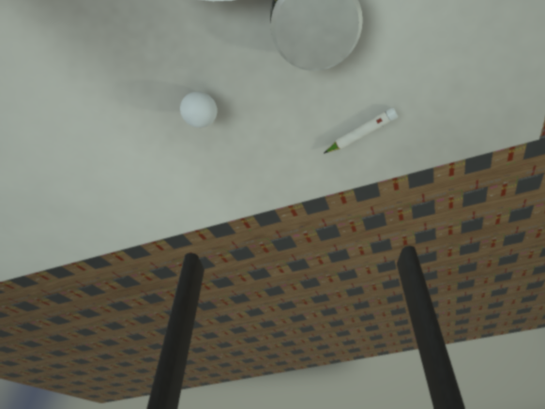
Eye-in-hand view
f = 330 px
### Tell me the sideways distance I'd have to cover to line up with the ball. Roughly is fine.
Left by 0.10 metres

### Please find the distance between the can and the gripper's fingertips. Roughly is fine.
0.24 metres

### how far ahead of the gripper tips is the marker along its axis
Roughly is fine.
0.27 metres

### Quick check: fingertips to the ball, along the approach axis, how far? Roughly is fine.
0.24 metres

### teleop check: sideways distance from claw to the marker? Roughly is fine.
Right by 0.09 metres

